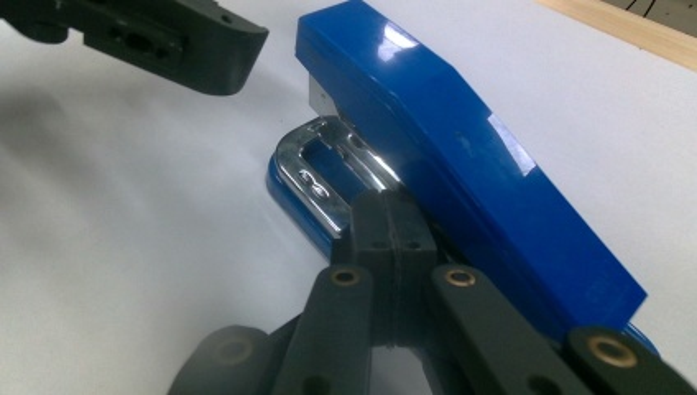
Query: Please tell me the depth of pixel (104, 119) as seen from the camera. I need it in inches.
Result: The image puts pixel (104, 119) at a depth of 6.2 inches.
Query: hey which is further back, pixel (457, 193) or pixel (168, 280)
Result: Of pixel (457, 193) and pixel (168, 280), the more distant from the viewpoint is pixel (168, 280).
Query: Tell me if pixel (160, 323) is nearer to the camera than 2 inches.
Result: no
Query: Answer this for the image: pixel (87, 73) closer to the camera than pixel (156, 188)?
Result: no
Query: What distance is pixel (694, 231) from the camera at, in inches?
Result: In this image, the depth of pixel (694, 231) is roughly 5.3 inches.
Query: Pixel (160, 323) is how far from pixel (156, 188), in inches?
Result: Going straight from pixel (156, 188) to pixel (160, 323) covers 2.1 inches.
Query: What distance separates pixel (104, 119) from pixel (87, 73), in inches?
Result: The distance from pixel (104, 119) to pixel (87, 73) is 1.5 inches.
Query: Compute the norm of the vector from pixel (694, 231) to pixel (457, 193). I need it in inches.
Result: distance from pixel (694, 231) to pixel (457, 193) is roughly 4.6 inches
